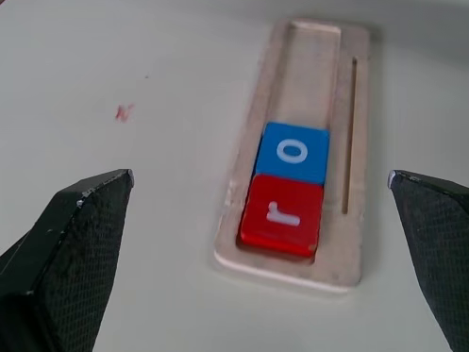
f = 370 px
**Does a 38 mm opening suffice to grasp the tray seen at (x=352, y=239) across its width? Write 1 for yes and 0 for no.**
0

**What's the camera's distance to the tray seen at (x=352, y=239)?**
155 mm

